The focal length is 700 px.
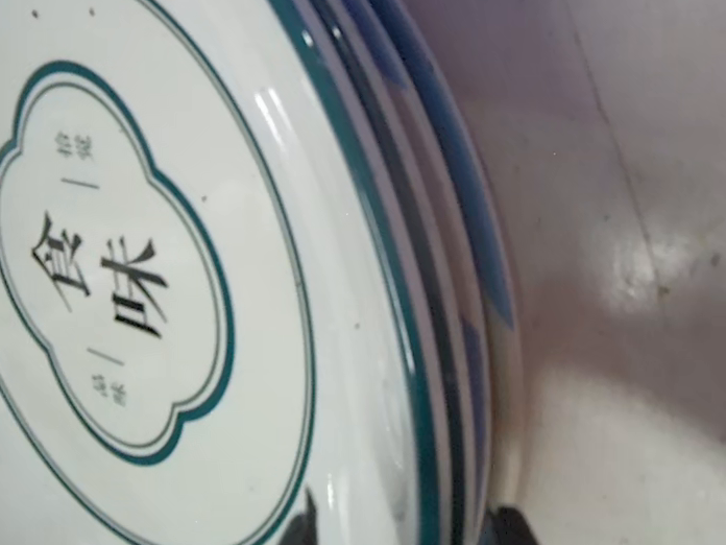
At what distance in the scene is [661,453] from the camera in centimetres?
11.9

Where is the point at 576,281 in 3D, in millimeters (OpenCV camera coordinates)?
(36, 1, 116)

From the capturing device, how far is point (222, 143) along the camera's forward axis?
122 mm

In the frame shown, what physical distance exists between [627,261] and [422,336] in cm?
4.1

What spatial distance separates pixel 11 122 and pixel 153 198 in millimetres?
48

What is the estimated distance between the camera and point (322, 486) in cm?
13.2

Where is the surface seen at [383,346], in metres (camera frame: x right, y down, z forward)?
(0.003, 0.008, 0.092)

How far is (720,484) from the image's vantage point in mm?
115

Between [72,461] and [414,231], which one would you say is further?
[72,461]

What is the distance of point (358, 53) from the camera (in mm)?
84

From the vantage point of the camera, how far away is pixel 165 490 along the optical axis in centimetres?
17.2

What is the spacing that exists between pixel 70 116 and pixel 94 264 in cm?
3.1

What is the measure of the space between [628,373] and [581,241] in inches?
0.86

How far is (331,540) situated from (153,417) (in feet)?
0.19

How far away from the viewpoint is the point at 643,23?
0.307 feet

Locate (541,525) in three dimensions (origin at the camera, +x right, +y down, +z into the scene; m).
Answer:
(0.034, 0.043, 0.139)

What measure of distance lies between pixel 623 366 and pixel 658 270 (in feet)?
0.06

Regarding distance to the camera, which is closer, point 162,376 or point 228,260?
point 228,260

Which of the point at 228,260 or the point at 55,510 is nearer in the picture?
the point at 228,260

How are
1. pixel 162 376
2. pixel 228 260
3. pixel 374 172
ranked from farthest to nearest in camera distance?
pixel 162 376, pixel 228 260, pixel 374 172

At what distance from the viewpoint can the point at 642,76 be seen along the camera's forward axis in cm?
9.7

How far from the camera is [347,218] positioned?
87mm

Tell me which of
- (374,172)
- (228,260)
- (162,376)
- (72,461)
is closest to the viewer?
(374,172)
